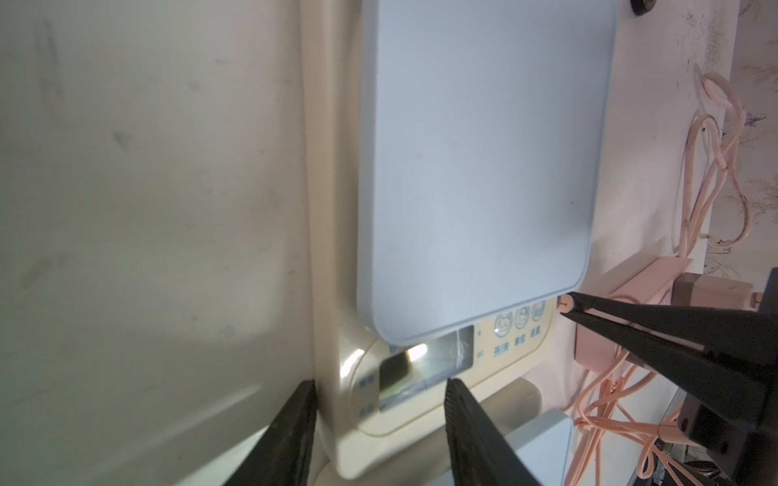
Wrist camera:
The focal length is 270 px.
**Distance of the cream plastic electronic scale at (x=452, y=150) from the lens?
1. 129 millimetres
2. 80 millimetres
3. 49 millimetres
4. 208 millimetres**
2

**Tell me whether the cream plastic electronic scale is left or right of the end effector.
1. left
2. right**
2

